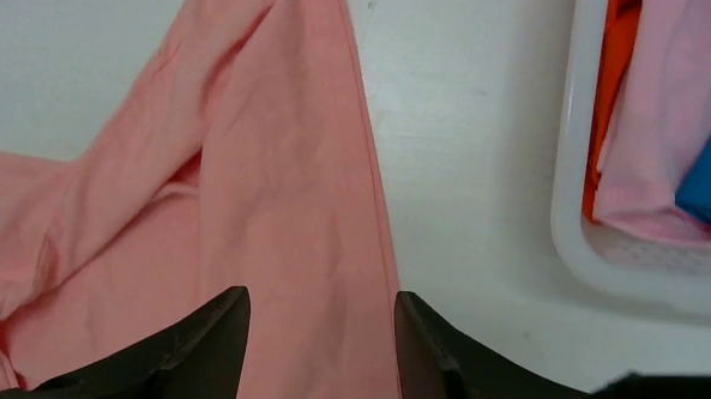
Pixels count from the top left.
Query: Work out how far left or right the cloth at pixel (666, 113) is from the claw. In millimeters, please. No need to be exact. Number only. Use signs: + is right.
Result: 176
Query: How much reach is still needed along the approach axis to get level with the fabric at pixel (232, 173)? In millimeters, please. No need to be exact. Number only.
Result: 183
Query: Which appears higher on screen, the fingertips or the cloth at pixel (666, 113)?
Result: the cloth at pixel (666, 113)
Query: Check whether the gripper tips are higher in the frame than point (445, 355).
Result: yes
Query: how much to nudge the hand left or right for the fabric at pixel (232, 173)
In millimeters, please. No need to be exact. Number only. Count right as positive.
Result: -75
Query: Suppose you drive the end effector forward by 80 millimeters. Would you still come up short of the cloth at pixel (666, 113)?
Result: yes
